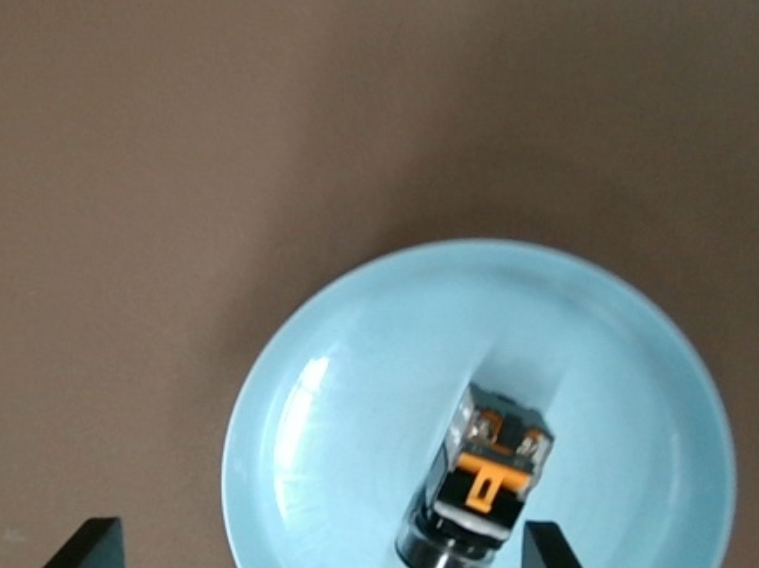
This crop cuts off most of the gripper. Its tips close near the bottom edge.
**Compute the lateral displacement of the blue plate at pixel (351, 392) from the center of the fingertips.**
Right by 4 mm

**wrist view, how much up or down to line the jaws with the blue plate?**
Up by 20 mm

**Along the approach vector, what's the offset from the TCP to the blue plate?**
94 mm

